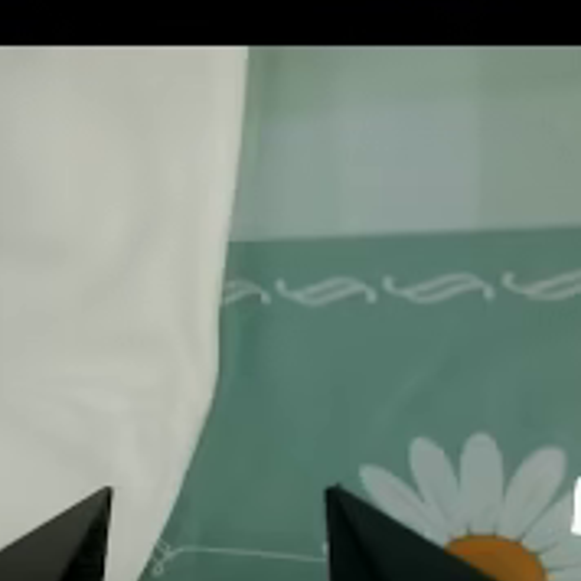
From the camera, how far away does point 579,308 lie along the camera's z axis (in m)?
0.24

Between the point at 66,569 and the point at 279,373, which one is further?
the point at 279,373

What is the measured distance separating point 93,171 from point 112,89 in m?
0.03

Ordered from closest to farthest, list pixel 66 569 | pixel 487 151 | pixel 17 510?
1. pixel 66 569
2. pixel 487 151
3. pixel 17 510

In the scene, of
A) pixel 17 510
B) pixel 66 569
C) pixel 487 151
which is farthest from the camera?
pixel 17 510

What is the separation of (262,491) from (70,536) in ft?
0.51

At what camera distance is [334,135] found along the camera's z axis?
0.24 m

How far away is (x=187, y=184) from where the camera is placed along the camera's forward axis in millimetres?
259

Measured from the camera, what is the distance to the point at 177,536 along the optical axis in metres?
0.32

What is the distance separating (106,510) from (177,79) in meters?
0.14

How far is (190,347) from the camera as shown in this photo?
27.8 cm

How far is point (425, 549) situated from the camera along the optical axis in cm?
15.0

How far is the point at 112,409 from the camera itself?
298 mm

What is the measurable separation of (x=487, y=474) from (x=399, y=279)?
0.08m

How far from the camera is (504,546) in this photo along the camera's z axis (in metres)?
0.28

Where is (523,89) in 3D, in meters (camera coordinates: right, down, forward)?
(0.065, -0.056, 0.227)

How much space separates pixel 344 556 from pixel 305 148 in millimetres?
130

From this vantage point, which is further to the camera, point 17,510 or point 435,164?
point 17,510

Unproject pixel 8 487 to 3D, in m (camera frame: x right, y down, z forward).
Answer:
(-0.131, 0.092, 0.332)

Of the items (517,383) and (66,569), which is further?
(517,383)

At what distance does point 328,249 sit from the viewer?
0.834ft

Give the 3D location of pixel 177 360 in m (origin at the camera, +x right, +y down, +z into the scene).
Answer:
(-0.043, 0.027, 0.281)

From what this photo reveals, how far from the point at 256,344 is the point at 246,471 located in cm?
5.8
